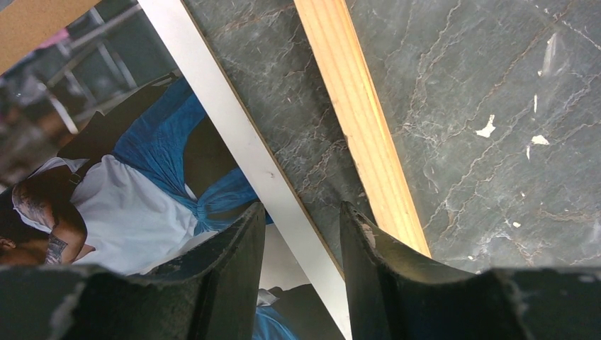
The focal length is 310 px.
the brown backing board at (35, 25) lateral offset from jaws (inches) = left 4.7
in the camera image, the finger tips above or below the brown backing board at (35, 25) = below
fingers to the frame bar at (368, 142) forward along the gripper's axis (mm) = 11
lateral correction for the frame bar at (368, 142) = right
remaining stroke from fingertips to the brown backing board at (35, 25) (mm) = 59
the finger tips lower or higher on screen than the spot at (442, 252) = higher
